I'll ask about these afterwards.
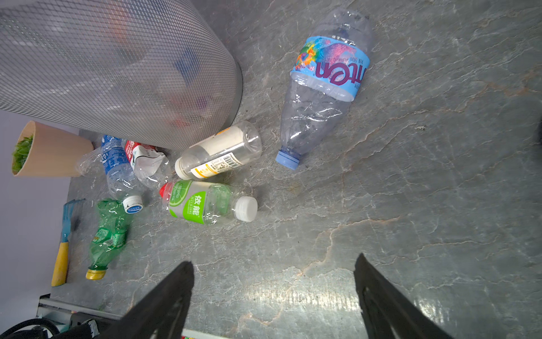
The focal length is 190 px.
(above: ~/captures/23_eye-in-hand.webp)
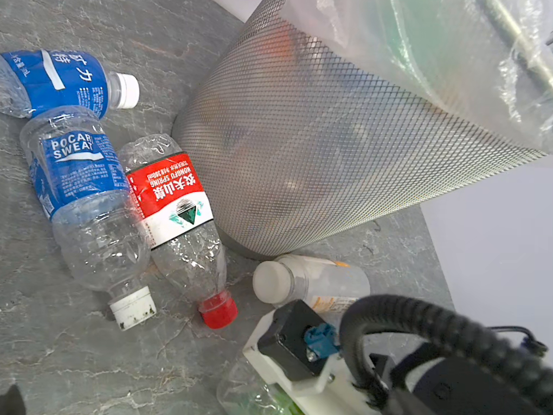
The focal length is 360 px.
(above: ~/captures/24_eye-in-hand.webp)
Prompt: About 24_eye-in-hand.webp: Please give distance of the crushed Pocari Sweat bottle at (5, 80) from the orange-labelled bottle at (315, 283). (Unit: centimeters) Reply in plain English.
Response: Around 33.3 cm, point to point.

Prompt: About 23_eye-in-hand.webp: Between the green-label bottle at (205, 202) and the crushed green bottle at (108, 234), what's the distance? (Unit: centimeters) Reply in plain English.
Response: Straight line: 32.4 cm.

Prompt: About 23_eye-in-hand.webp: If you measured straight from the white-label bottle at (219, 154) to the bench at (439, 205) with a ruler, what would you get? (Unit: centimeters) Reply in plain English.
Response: About 27.4 cm.

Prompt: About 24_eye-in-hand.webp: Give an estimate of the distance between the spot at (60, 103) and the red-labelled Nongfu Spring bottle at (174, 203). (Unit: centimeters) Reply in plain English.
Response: Estimated: 11.7 cm.

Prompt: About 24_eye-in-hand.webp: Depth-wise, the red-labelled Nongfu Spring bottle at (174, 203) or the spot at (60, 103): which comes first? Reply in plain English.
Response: Pretty sure it's the spot at (60, 103).

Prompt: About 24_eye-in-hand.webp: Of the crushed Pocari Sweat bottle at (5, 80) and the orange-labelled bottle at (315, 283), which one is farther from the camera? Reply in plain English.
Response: That would be the orange-labelled bottle.

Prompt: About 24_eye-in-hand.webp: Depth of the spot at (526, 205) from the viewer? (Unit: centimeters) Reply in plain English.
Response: Its depth is about 84.4 cm.

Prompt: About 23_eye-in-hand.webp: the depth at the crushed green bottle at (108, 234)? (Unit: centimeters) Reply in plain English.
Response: Roughly 42.0 cm.

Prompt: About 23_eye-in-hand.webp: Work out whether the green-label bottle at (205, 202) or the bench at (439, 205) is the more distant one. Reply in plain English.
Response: That's the green-label bottle.

